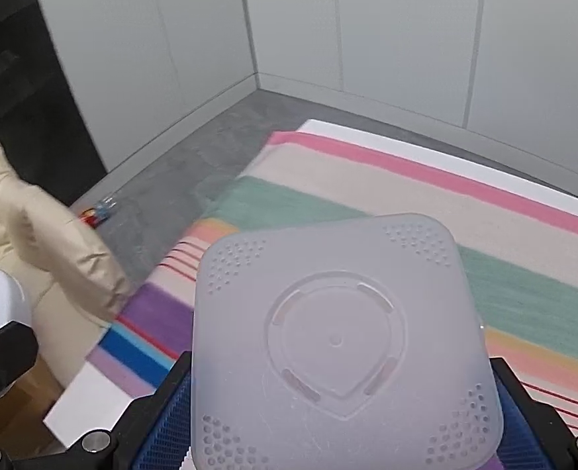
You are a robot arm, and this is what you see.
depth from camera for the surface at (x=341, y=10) 46.2 inches
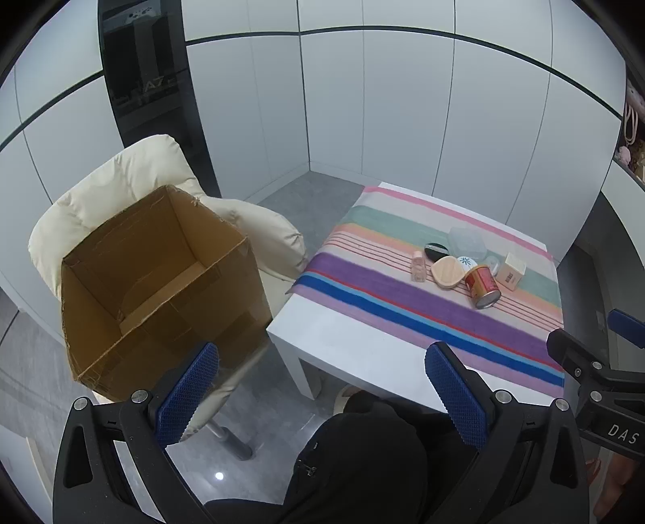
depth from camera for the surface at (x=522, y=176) 33.3 inches
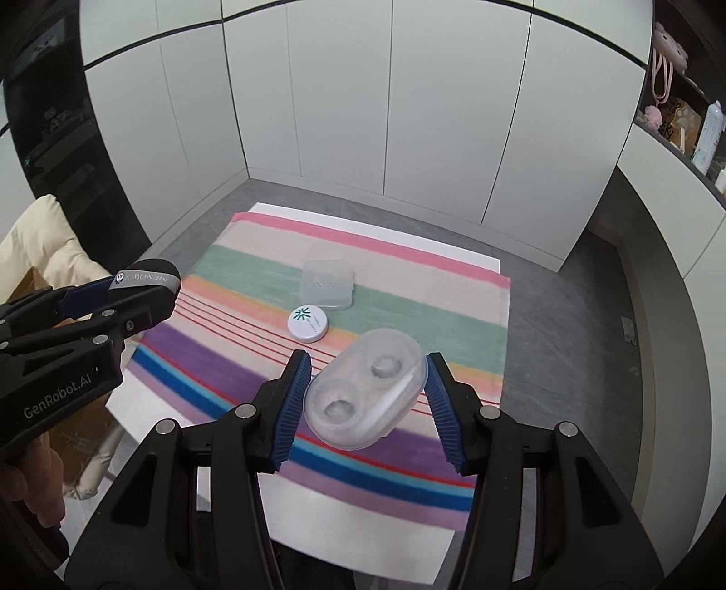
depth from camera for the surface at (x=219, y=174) 52.8 inches
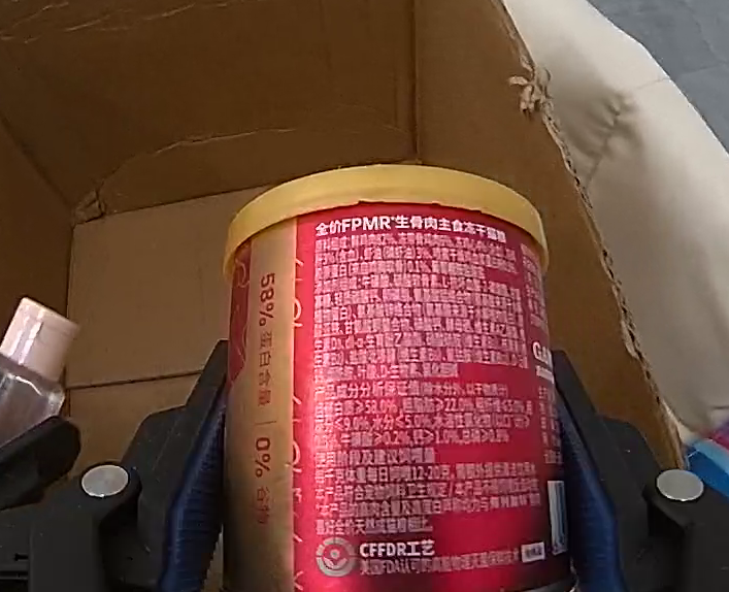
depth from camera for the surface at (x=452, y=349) 3.3 inches
